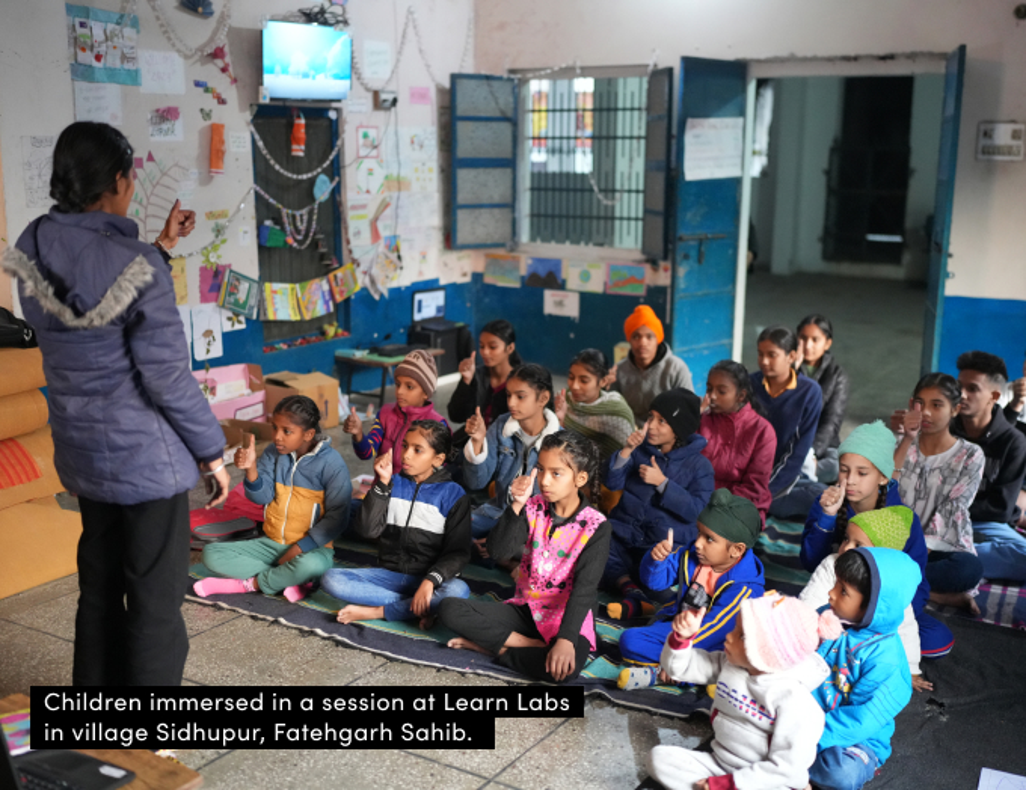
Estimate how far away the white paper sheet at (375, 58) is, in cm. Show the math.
Edge pixels: (377, 40), (377, 81)
True span ~ 28.1 cm
Span in the image = 81 - 40 = 41 px
Focal length ~ 1040 px
Distance = focal length * true span / span in the image = 1040 * 28.1 / 41 = 712.8 cm
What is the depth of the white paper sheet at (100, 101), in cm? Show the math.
Edge pixels: (74, 103), (122, 103)
True span ~ 25.6 cm
Span in the image = 122 - 74 = 48 px
Distance = focal length * true span / span in the image = 1040 * 25.6 / 48 = 554.7 cm
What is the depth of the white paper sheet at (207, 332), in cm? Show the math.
Edge pixels: (205, 304), (208, 359)
True span ~ 34.2 cm
Span in the image = sqrt((208 - 205)**2 + (359 - 304)**2) = 55 px
Distance = focal length * true span / span in the image = 1040 * 34.2 / 55 = 646.7 cm
